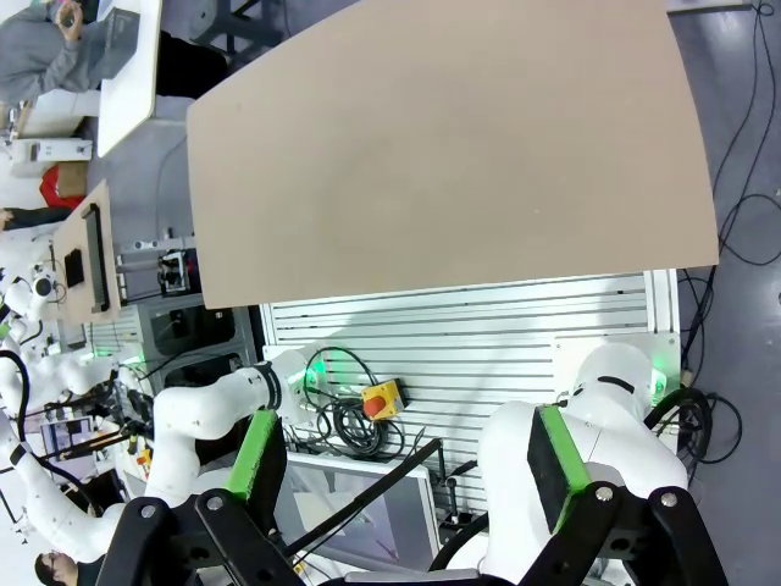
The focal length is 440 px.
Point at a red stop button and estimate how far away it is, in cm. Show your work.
Location: (381, 396)
Edges: (363, 407), (400, 395)
Span in the image = sqrt((400 - 363)^2 + (407 - 395)^2) = 39 px
True span ≈ 8.8 cm
Depth = focal length * true span / span in the image = 440 * 8.8 / 39 = 99.3 cm
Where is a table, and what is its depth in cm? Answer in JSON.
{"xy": [452, 136], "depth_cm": 70.2}
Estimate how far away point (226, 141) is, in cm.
103.0
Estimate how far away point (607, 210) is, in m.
0.58
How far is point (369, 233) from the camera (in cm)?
82.4
